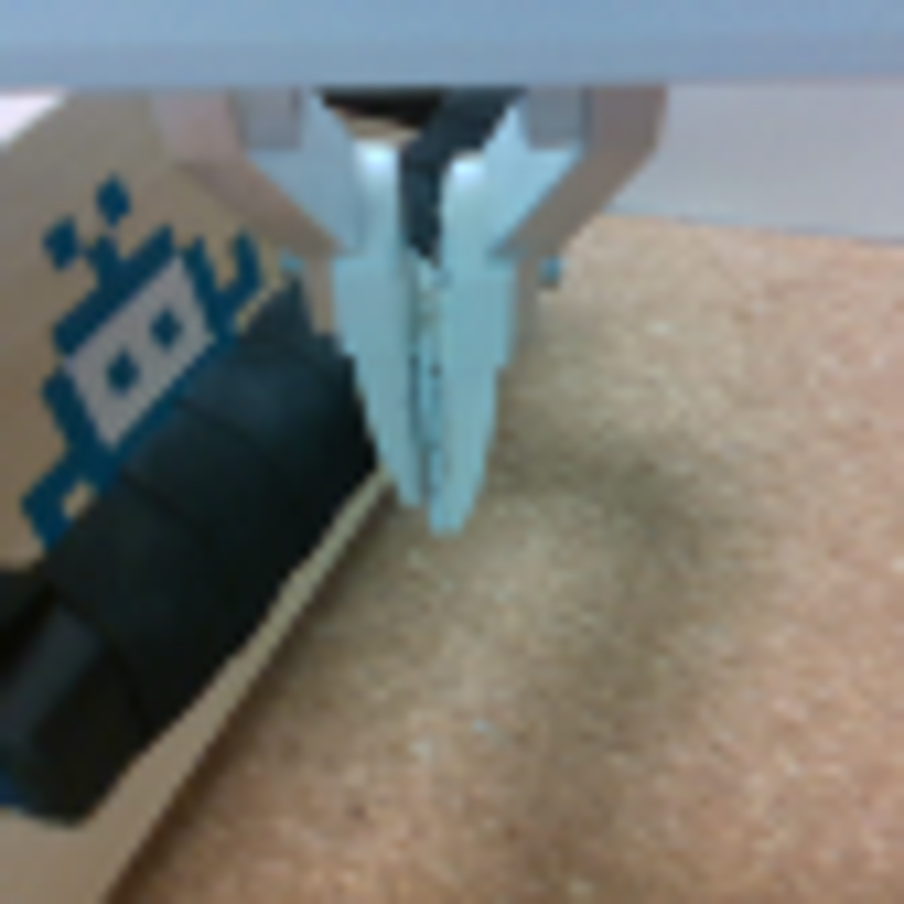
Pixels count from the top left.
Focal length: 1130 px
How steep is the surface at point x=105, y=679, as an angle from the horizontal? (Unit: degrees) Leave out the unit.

76

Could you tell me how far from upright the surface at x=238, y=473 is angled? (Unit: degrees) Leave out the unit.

43

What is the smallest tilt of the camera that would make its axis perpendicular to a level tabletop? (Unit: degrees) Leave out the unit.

46

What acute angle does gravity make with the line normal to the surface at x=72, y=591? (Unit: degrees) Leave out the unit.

20

